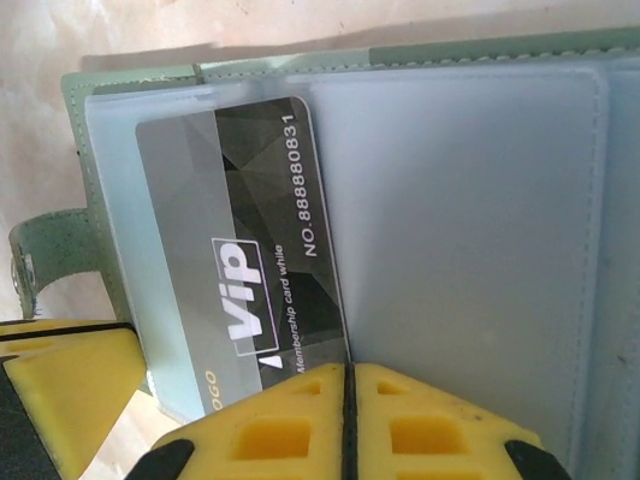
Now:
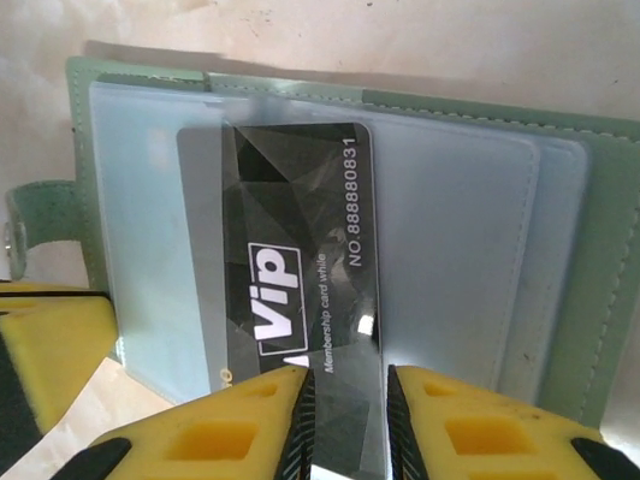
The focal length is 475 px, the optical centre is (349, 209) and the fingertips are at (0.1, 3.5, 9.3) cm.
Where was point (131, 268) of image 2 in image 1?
[148, 295]
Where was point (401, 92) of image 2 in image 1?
[415, 43]
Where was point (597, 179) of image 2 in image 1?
out of view
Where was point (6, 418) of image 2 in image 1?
[25, 472]
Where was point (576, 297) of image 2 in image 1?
out of view
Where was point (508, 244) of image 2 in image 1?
[576, 211]
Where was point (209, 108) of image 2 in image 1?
[201, 102]
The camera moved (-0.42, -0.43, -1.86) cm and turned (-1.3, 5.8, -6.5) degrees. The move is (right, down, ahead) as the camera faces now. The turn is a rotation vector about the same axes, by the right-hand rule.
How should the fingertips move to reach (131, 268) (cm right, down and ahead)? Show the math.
Match in image 1: (148, 295)
Lens distortion: small
Corrected for the turn = (148, 295) rotated by (1.3, -5.8, 6.5) degrees = (81, 261)
Parallax in x = 81 - 131 = -50 px
Pixels from centre = 81 - 349 = -268 px
Depth = (focal length * move right - pixels from centre * move ahead) / parallax = (475 * (-0.42) - (-268) * (-1.86)) / (-50) = (-199.5 - 498.48) / (-50) = -697.98 / (-50) = 14.0 cm
Right of the camera = (x - centre x) * depth / focal length = (131 - 349) * 14.0 / 475 = -6.4 cm
Down from the camera = (y - centre y) * depth / focal length = (268 - 209) * 14.0 / 475 = 1.7 cm
From the fingertips = (right, down, depth) - fingertips = (-6.4, 1.7, 14.0) - (0.1, 3.5, 9.3) = (-6.5, -1.8, 4.7) cm
Between the fingers? no
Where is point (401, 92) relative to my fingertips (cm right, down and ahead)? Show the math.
Match in image 1: (415, 43)
Lens distortion: small
Corrected for the turn = (415, 43) rotated by (1.3, -5.8, 6.5) degrees = (386, 39)
Parallax in y = 39 - 92 = -53 px
Pixels from centre = 39 - 209 = -170 px
Depth = (focal length * move down - pixels from centre * move ahead) / parallax = (475 * (-0.43) - (-170) * (-1.86)) / (-53) = (-204.25 - 316.2) / (-53) = -520.45 / (-53) = 9.8 cm
Right of the camera = (x - centre x) * depth / focal length = (401 - 349) * 9.8 / 475 = 1.1 cm
Down from the camera = (y - centre y) * depth / focal length = (92 - 209) * 9.8 / 475 = -2.4 cm
From the fingertips = (right, down, depth) - fingertips = (1.1, -2.4, 9.8) - (0.1, 3.5, 9.3) = (1.0, -5.9, 0.5) cm
Between the fingers? no
